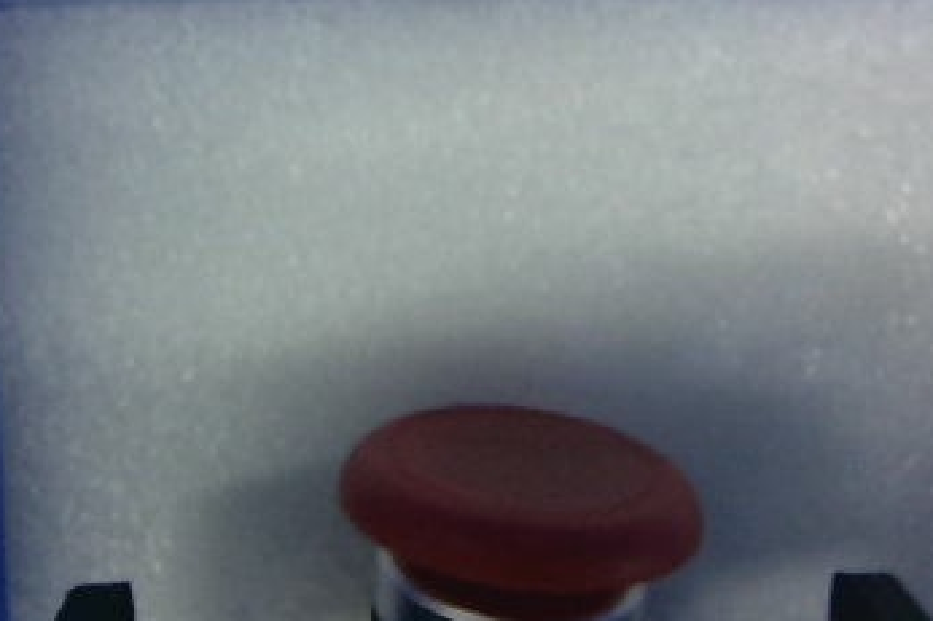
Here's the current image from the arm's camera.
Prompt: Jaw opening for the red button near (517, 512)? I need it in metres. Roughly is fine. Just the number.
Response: 0.04

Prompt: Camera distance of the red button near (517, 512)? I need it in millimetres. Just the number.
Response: 128

